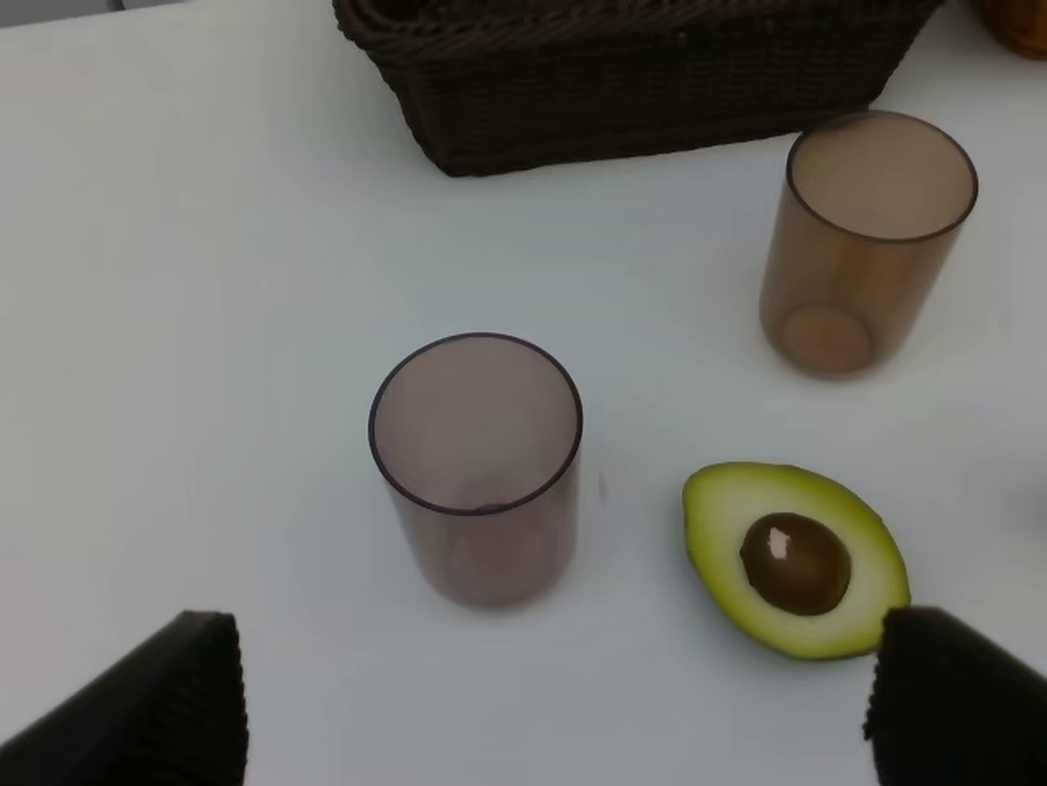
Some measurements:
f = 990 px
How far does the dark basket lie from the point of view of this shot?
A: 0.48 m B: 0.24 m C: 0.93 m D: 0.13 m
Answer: A
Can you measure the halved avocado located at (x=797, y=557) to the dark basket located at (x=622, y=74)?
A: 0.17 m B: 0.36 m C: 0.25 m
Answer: C
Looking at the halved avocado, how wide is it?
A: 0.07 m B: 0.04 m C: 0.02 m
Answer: A
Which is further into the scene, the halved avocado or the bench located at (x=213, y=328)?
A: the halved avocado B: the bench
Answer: B
